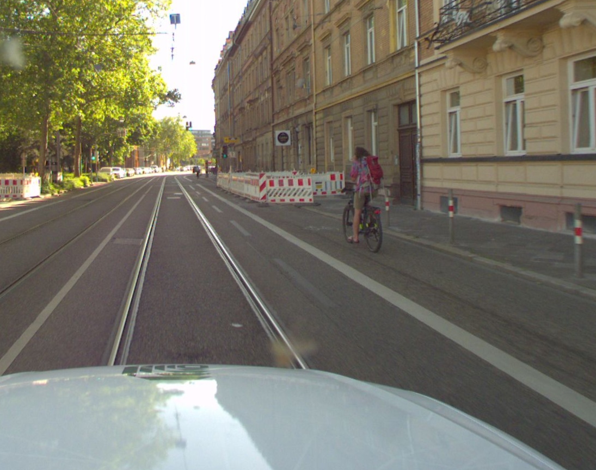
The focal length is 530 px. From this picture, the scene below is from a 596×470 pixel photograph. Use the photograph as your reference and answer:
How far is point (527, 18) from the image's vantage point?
11.2 m

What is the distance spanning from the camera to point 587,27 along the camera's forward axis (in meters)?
10.3

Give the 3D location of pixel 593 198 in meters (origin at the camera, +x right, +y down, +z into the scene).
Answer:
(5.04, -0.76, 11.25)

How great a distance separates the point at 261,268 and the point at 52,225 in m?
7.70

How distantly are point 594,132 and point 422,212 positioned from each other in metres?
5.26

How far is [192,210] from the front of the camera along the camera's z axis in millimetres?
17465

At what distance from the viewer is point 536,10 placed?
414 inches

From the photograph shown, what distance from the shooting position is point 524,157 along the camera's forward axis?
1272cm

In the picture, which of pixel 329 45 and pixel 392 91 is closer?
pixel 392 91

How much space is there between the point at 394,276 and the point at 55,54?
23.1 metres

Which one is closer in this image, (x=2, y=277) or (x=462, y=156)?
(x=2, y=277)

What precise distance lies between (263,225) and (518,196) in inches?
217

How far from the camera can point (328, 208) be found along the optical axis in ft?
58.4

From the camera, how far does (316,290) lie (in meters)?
6.58

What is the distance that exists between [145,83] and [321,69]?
49.9 feet

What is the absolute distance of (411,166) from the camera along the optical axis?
1861 cm

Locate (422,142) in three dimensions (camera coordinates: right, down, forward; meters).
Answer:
(3.48, -2.80, 17.12)

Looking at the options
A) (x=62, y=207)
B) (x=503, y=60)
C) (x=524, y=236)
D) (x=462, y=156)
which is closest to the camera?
(x=524, y=236)

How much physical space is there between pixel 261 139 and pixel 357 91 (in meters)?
22.6

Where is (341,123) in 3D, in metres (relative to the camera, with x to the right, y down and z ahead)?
(1.70, -4.88, 24.09)

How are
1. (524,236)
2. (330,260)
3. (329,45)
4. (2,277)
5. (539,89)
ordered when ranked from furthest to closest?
(329,45), (539,89), (524,236), (330,260), (2,277)

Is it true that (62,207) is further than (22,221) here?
Yes

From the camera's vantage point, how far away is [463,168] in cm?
1517
